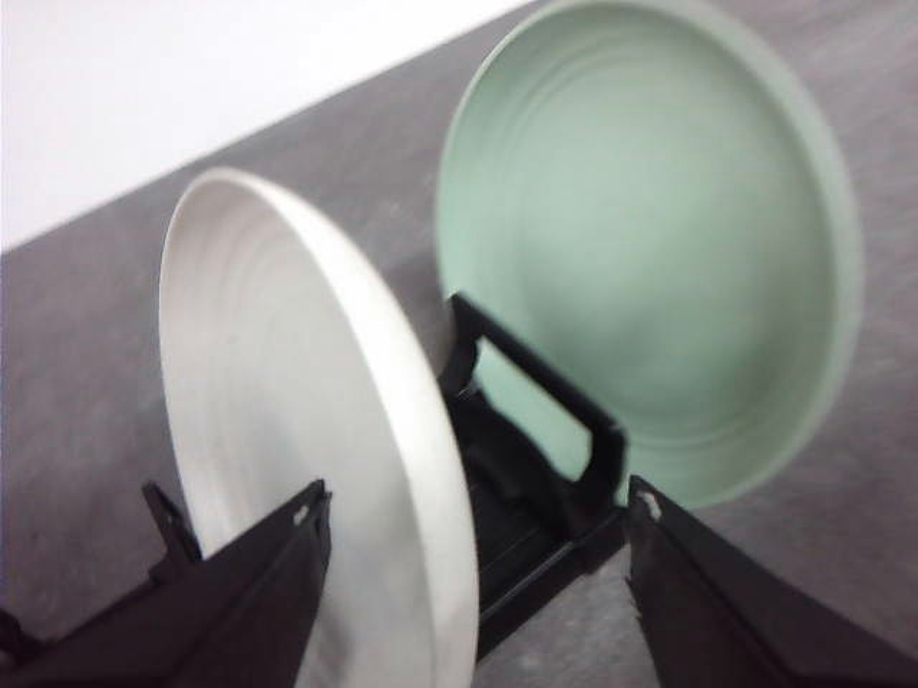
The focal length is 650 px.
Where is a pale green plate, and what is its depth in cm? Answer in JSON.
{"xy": [646, 207], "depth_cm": 26.4}
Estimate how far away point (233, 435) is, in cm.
27.6
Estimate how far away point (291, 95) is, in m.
0.603
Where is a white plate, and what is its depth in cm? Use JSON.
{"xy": [297, 379], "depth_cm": 23.1}
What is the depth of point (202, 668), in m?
0.076
